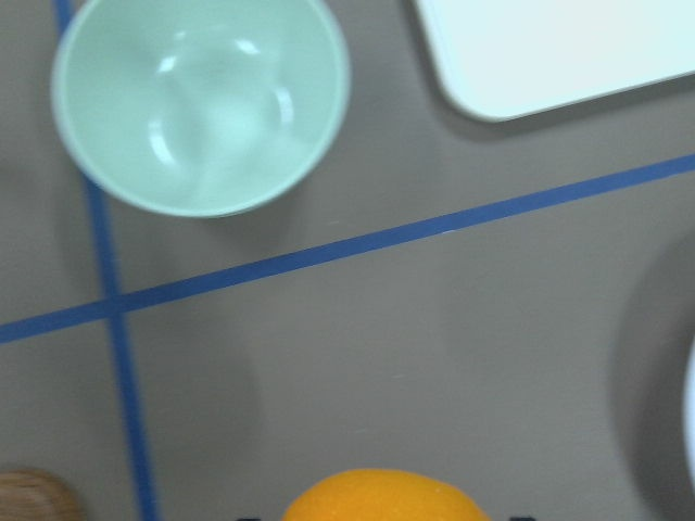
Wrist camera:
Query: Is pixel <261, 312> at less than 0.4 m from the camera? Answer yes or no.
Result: yes
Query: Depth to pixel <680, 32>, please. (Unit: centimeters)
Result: 32.4 cm
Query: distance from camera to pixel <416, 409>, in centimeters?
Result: 27.7 cm
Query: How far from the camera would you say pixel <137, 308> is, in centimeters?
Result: 27.2 cm
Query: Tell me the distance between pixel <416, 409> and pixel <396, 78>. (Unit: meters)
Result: 0.195 m
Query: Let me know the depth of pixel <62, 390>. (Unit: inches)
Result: 10.3 in
